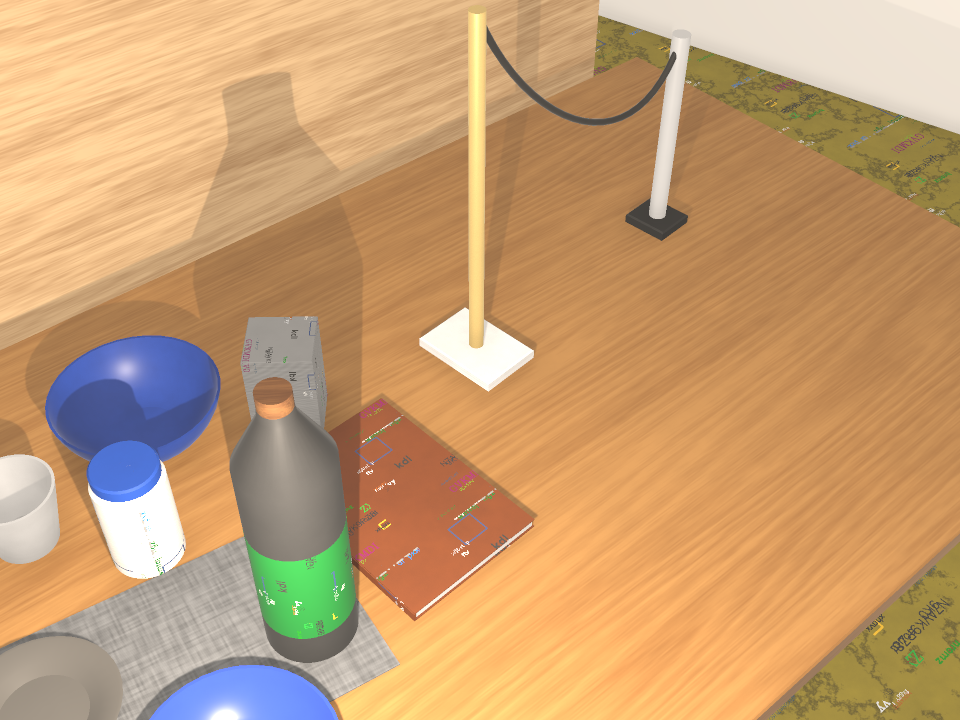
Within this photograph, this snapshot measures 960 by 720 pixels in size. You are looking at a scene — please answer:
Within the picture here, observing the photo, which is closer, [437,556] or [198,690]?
[198,690]

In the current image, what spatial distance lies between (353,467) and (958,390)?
0.696 m

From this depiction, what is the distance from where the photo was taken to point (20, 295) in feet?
4.796

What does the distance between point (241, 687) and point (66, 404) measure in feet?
1.346

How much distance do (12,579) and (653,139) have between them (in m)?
1.061

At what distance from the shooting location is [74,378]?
1.255 meters

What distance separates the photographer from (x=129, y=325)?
4.567 feet

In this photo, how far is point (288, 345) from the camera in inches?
46.88

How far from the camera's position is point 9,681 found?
1031mm

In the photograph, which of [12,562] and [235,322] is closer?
[12,562]

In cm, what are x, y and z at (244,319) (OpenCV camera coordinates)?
(-28.8, -4.9, 140.1)

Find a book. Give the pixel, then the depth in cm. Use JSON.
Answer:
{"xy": [417, 510], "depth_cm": 117.2}

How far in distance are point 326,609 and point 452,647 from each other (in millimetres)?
134

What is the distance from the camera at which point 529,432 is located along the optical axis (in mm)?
1267

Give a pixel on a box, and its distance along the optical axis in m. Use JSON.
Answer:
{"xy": [286, 359], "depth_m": 1.175}

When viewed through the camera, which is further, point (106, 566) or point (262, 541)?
point (106, 566)

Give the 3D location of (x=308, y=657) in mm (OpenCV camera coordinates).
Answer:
(-157, 272, 1050)

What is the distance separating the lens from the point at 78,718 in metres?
1.010

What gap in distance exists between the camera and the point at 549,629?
3.558 feet
